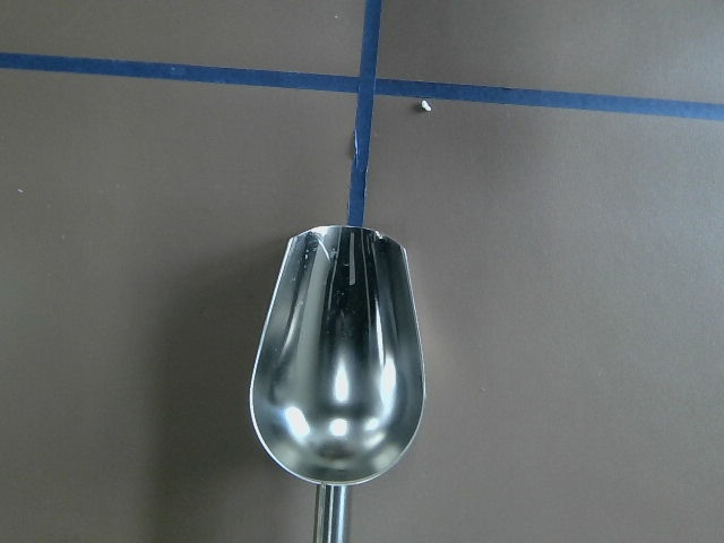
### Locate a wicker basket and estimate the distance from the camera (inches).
This image doesn't seem to have a wicker basket in it.

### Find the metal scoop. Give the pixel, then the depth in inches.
(x=338, y=362), 12.2 inches

